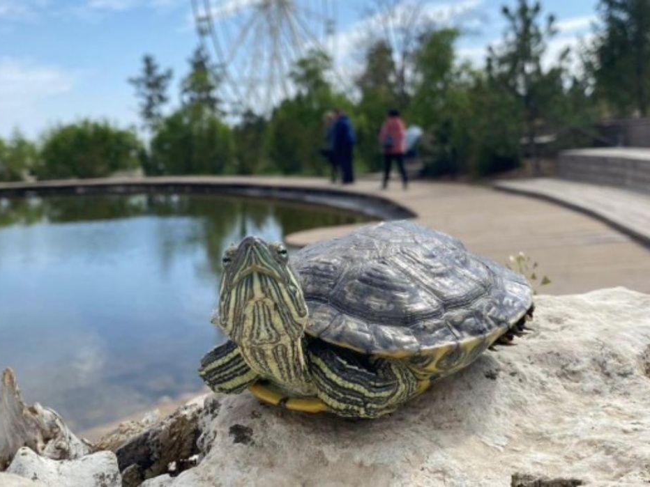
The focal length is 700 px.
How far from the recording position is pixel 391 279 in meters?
2.21

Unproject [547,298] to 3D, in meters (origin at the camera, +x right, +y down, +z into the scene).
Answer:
(0.99, 0.24, 3.16)

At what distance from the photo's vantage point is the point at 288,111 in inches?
864

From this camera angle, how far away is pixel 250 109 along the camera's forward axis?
2761 cm

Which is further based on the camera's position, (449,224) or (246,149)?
(246,149)

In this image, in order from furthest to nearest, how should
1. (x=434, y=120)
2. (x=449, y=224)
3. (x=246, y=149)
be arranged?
(x=246, y=149) → (x=434, y=120) → (x=449, y=224)

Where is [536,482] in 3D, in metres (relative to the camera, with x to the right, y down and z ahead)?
(0.54, 0.62, 1.83)

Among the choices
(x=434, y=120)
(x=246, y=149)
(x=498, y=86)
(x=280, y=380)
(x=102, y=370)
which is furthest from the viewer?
(x=246, y=149)

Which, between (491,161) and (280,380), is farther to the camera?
(491,161)

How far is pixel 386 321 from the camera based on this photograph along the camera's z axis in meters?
2.06

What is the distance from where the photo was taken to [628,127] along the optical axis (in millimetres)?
14406

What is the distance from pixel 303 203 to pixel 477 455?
13.1 meters

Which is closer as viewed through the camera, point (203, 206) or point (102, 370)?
point (102, 370)

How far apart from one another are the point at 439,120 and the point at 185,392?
567 inches

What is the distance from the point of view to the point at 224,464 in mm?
1991

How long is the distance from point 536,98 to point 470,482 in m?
13.2

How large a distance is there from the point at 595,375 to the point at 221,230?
9.16 metres

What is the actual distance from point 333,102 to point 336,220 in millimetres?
10682

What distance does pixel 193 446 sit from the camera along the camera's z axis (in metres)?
2.67

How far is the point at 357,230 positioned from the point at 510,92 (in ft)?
41.4

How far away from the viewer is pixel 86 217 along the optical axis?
14.3 metres

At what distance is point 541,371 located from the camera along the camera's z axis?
2.42m

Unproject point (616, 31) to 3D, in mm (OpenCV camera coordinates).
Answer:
(7097, -5161, 17360)
